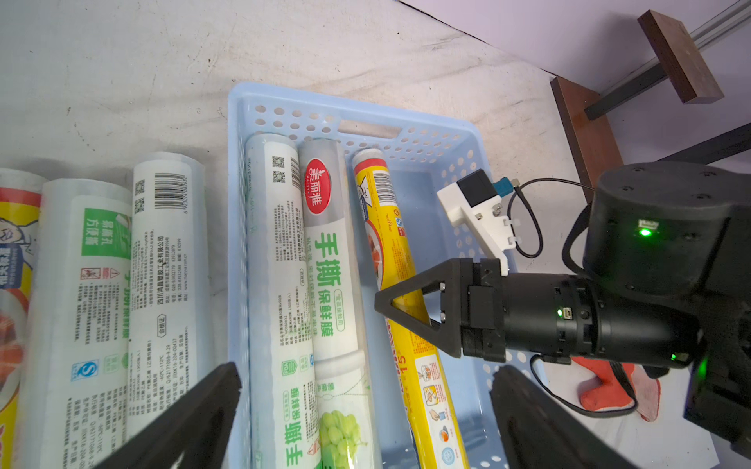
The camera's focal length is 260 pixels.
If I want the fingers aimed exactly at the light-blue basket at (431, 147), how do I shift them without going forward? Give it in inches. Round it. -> right: 3; up: 1
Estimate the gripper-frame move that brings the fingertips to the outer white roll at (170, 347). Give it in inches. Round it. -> left: 5; down: 2; forward: 2
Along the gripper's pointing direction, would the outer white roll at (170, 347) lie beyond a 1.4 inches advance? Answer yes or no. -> yes
